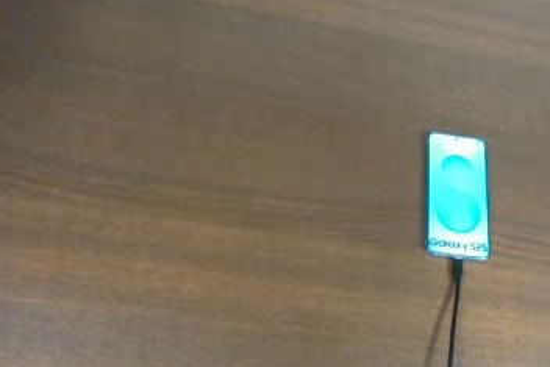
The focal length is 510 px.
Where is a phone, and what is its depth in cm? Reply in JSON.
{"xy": [455, 153], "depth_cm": 57.4}
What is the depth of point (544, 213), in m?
0.579
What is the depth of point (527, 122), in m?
0.619
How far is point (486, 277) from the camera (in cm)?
53.8
